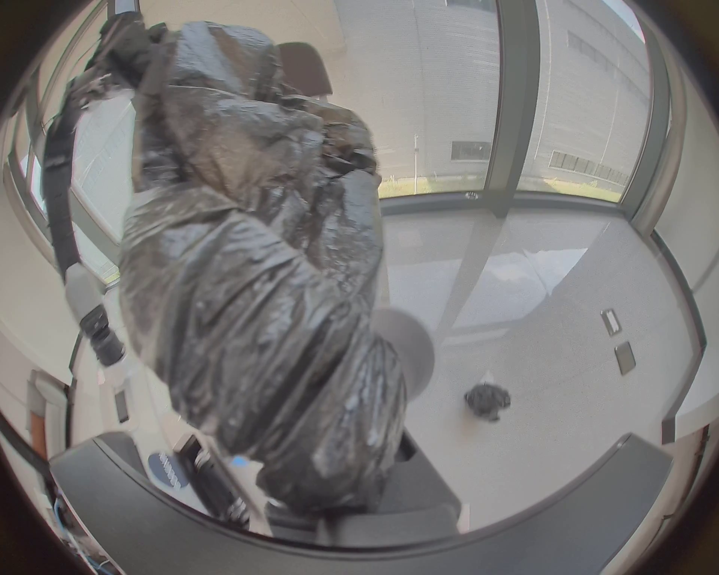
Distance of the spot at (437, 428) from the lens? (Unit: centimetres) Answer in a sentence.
Relative to the camera, the spot at (437, 428) sits at a depth of 43.4 cm.
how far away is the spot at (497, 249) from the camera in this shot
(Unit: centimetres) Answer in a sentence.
Relative to the camera, the spot at (497, 249) sits at a depth of 73.0 cm.
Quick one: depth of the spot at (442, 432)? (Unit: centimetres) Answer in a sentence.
In this image, the depth of the spot at (442, 432) is roughly 42.4 cm.
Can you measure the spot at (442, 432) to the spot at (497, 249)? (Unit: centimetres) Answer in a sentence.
The actual distance between the spot at (442, 432) and the spot at (497, 249) is close to 74.5 cm.
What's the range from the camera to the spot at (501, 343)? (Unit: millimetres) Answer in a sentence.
Measured from the camera, the spot at (501, 343) is 517 mm away.
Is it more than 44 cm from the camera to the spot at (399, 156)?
Yes
